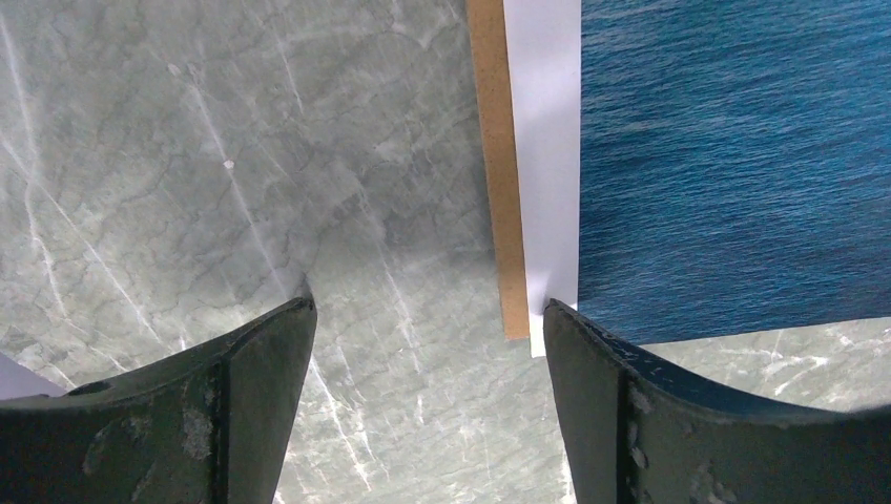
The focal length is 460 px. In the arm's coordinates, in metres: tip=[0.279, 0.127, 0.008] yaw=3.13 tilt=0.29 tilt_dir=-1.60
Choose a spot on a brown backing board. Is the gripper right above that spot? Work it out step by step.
Brown backing board: pixel (502, 151)
Where the gripper would land: (426, 301)
Error right in the picture ≈ 0.020 m
Error up in the picture ≈ 0.053 m
Picture right, in the arm's axes = (cos(yaw), sin(yaw)) = (cos(3.13), sin(3.13)) = (-1.000, 0.012)
Picture up, in the arm's axes = (-sin(yaw), cos(yaw)) = (-0.012, -1.000)
Move = error right × picture right + error up × picture up = 0.020 × (-1.000, 0.012) + 0.053 × (-0.012, -1.000) = (-0.021, -0.053) m
New position = tip + move = (0.279, 0.127) + (-0.021, -0.053) = (0.258, 0.074) m
Length of the move = √((-0.021)² + (-0.053)²) = 0.057 m
Lined up (within 0.02 m)? 0.057 ≥ 0.02, so no
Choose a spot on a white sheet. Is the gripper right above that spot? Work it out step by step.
White sheet: pixel (542, 21)
Where the gripper would land: (426, 301)
Error right in the picture ≈ 0.027 m
Error up in the picture ≈ 0.084 m
Picture right, in the arm's axes = (cos(yaw), sin(yaw)) = (cos(3.13), sin(3.13)) = (-1.000, 0.012)
Picture up, in the arm's axes = (-sin(yaw), cos(yaw)) = (-0.012, -1.000)
Move = error right × picture right + error up × picture up = 0.027 × (-1.000, 0.012) + 0.084 × (-0.012, -1.000) = (-0.028, -0.084) m
New position = tip + move = (0.279, 0.127) + (-0.028, -0.084) = (0.251, 0.043) m
Length of the move = √((-0.028)² + (-0.084)²) = 0.089 m
Lined up (within 0.02 m)? 0.089 ≥ 0.02, so no
